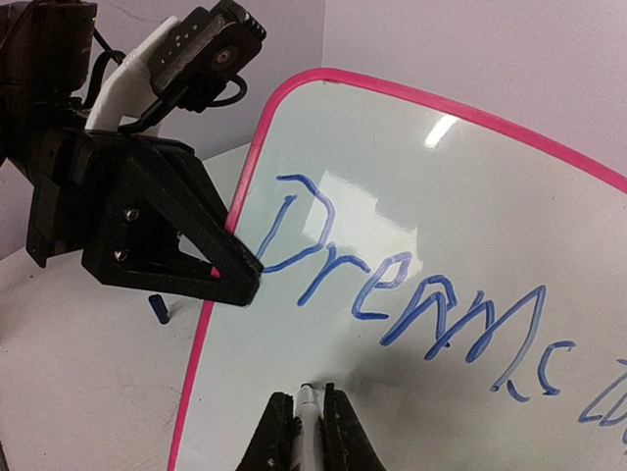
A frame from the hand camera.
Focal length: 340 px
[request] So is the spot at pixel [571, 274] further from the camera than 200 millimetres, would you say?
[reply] no
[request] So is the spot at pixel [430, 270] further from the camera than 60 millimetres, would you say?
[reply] yes
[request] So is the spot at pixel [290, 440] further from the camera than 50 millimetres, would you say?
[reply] yes
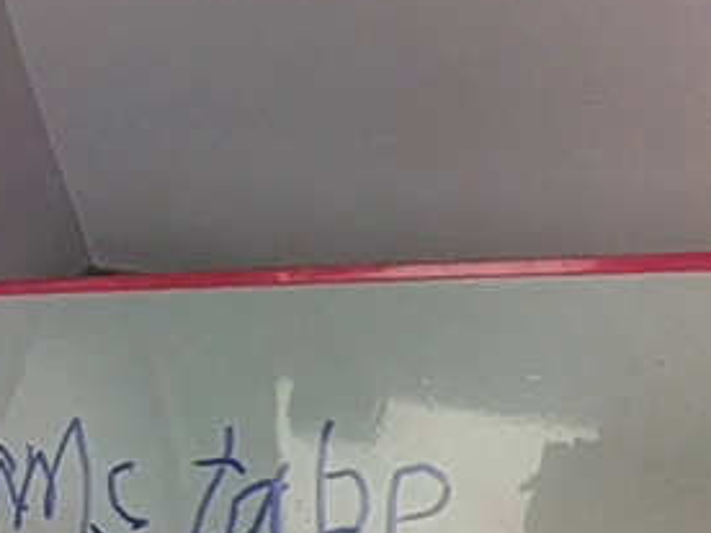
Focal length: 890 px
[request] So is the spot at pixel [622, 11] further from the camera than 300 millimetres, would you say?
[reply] yes
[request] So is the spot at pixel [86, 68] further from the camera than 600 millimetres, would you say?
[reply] yes
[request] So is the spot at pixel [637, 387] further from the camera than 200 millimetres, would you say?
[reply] yes
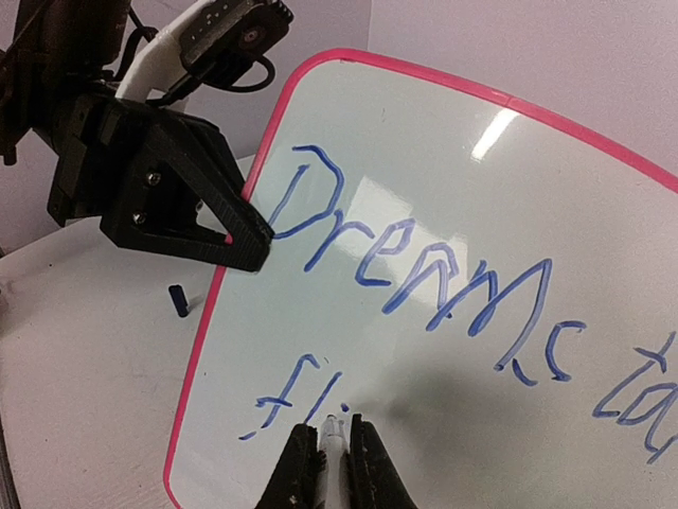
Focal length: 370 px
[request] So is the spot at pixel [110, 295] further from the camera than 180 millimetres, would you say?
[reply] yes
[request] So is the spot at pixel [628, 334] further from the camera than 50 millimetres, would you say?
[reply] yes
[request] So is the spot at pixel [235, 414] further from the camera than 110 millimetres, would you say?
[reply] yes
